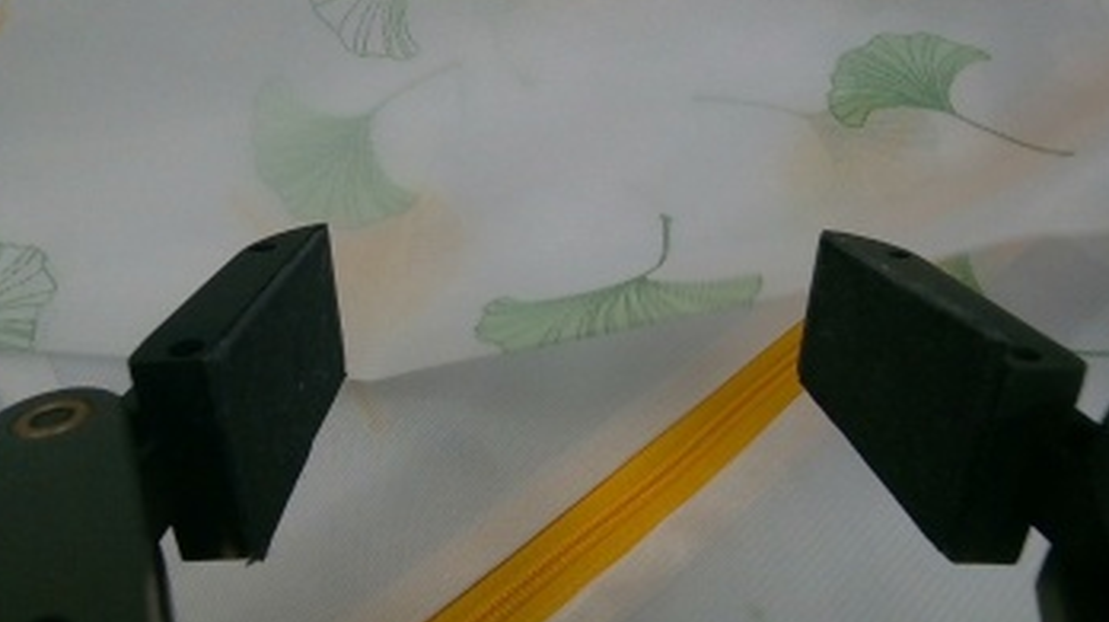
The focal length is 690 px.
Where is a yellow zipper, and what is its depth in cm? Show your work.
Location: (648, 467)
Edge pixels: (593, 489), (637, 543)
Size in pixels = √((637 − 593)² + (543 − 489)²) = 70 px
True size ≈ 1.2 cm
Depth = focal length × true size ÷ size in pixels = 690 × 1.2 ÷ 70 = 11.8 cm
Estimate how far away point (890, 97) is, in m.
0.19
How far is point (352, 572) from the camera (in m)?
0.12
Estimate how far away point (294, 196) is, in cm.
16.4
